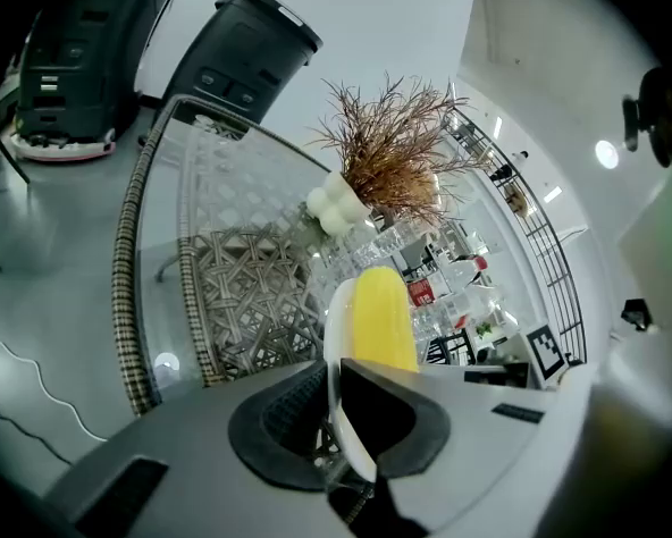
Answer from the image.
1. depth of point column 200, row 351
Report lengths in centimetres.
~9.3 centimetres
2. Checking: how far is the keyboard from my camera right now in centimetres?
not in this picture
